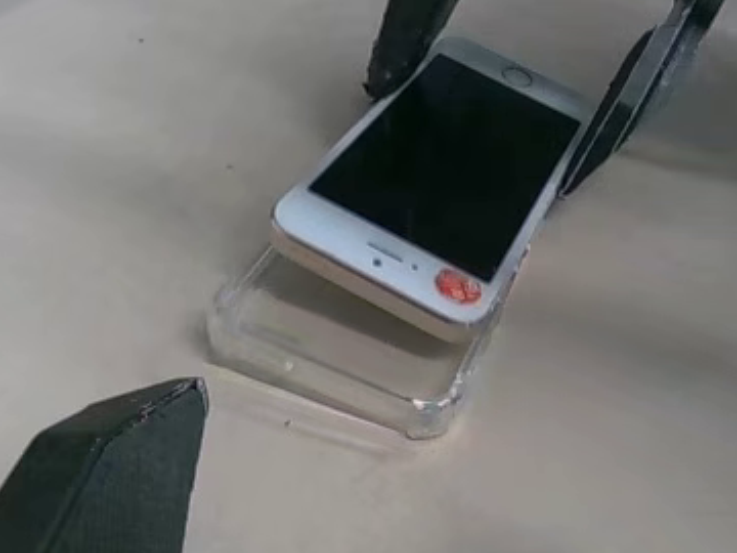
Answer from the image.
Seen from the camera, the spot at pixel (500, 128) lies at a depth of 23.7 centimetres.
Along the camera's viewing axis, the spot at pixel (449, 119) is 23.6 centimetres out.
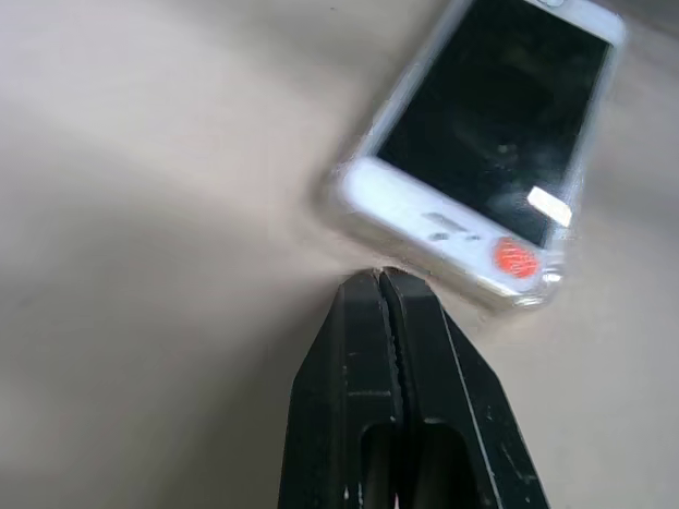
Seen from the camera, the spot at pixel (599, 318) lies at a depth of 11.2 centimetres.
Along the camera's viewing axis, the spot at pixel (152, 223) is 10.1 centimetres out.
